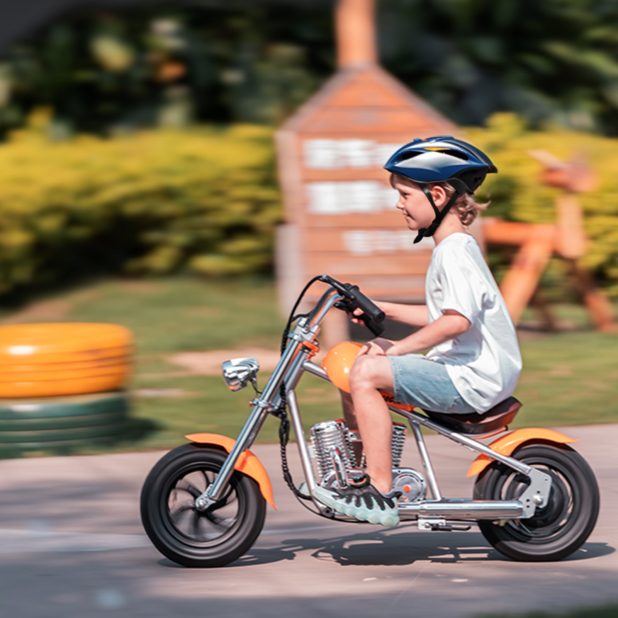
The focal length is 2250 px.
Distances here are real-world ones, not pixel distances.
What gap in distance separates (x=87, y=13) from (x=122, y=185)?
19.8 feet

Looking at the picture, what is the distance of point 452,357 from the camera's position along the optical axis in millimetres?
9906

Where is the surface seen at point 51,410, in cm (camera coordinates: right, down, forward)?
(-162, 64, 1416)

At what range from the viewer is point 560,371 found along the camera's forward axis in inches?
749

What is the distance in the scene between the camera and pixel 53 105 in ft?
97.9

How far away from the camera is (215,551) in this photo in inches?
389

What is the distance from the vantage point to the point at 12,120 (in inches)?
1148

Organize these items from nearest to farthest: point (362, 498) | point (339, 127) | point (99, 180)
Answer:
point (362, 498), point (339, 127), point (99, 180)

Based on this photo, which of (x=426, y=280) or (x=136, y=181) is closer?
(x=426, y=280)

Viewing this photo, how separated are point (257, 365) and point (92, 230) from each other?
15.2 m

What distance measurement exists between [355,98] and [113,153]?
209 inches

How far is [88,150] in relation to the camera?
1000 inches

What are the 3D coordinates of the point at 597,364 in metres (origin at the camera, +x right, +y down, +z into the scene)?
(2.50, 0.48, 19.48)

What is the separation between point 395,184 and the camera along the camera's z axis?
400 inches

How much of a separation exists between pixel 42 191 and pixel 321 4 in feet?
28.9

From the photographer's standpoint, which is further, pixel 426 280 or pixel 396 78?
pixel 396 78

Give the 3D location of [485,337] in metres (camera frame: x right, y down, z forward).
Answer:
(0.77, 0.13, 9.80)

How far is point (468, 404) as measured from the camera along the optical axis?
9750 millimetres

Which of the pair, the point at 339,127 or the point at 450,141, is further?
the point at 339,127

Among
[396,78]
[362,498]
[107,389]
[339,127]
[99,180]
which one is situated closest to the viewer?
[362,498]

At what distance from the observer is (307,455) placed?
9.79 m

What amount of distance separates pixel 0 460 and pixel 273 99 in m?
15.9

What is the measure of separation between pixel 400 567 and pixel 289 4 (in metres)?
21.8
